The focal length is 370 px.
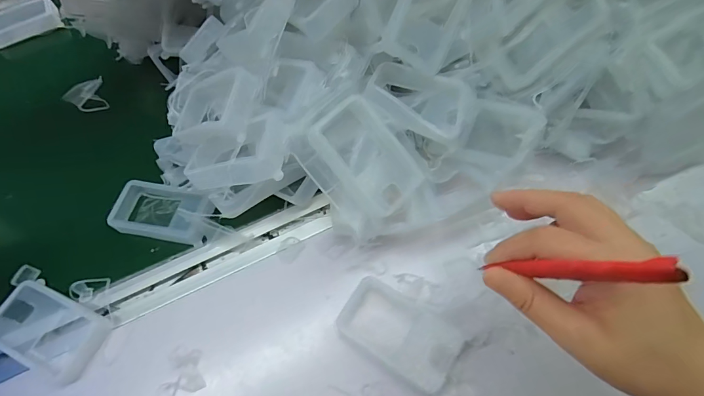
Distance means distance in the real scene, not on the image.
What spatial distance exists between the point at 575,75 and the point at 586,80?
0.033 feet

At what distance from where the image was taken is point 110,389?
0.30m

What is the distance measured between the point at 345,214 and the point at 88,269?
1.01 m

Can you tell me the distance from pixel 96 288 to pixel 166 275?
0.06 metres

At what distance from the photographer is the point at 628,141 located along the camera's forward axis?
357 millimetres

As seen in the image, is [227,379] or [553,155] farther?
[553,155]

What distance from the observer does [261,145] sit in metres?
0.28

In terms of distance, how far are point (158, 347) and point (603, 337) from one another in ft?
1.05

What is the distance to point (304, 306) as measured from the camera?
324 millimetres

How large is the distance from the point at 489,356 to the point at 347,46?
28.7cm

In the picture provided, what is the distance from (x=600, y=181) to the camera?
35.9 centimetres

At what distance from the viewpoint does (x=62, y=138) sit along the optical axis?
0.94m

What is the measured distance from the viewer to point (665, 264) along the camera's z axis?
0.457 ft

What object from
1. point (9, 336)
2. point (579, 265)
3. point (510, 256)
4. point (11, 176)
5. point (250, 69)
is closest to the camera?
point (579, 265)

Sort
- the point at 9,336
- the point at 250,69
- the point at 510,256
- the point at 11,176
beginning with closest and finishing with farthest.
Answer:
the point at 510,256, the point at 250,69, the point at 9,336, the point at 11,176

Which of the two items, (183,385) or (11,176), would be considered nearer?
(183,385)

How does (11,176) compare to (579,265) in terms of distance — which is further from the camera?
(11,176)

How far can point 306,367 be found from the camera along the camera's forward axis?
1.001ft

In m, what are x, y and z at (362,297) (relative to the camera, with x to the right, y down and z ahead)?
(0.008, 0.083, 0.313)

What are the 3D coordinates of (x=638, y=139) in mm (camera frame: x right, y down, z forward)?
(270, -55, 354)

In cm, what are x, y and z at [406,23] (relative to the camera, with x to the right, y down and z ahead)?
(4.7, -14.9, 32.0)

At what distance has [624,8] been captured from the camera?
1.078 ft
